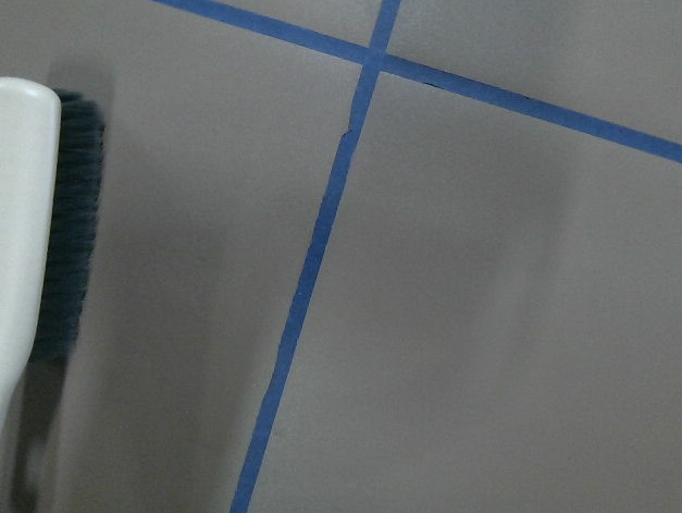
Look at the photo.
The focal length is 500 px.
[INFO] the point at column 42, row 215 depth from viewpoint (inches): 10.4
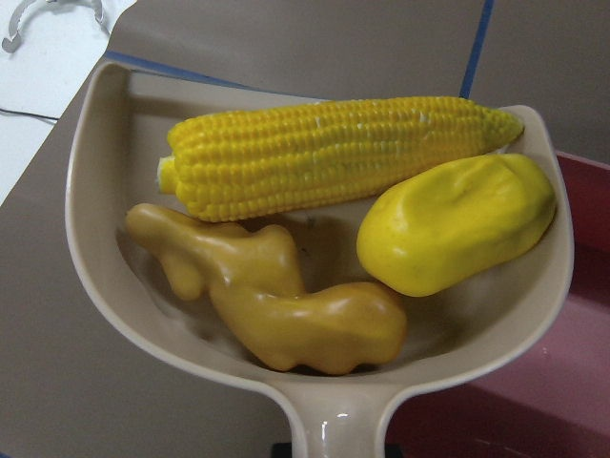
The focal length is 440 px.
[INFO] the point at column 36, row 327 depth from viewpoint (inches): 15.3
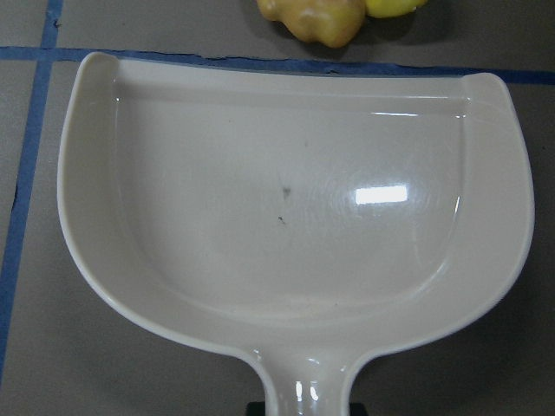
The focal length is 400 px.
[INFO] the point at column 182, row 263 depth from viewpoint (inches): 8.8
